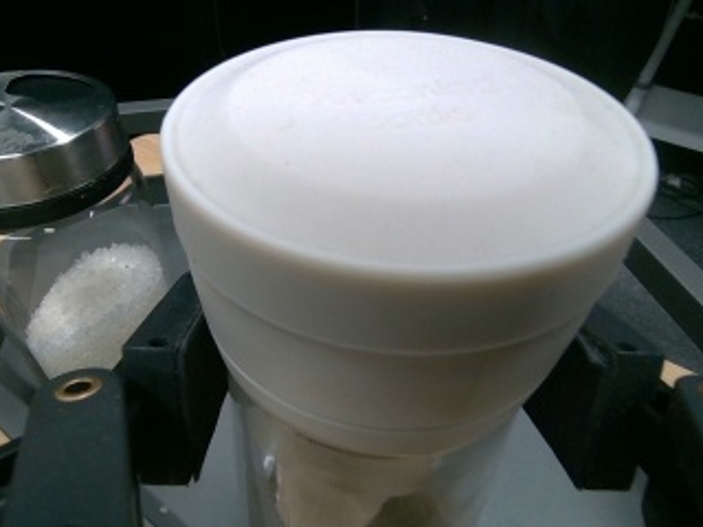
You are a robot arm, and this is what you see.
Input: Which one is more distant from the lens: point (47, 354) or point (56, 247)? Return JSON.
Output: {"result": "point (47, 354)"}
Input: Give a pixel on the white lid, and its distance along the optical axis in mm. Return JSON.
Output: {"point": [407, 207], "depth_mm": 50}
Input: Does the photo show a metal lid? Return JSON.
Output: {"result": true}
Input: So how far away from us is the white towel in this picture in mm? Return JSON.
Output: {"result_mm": null}
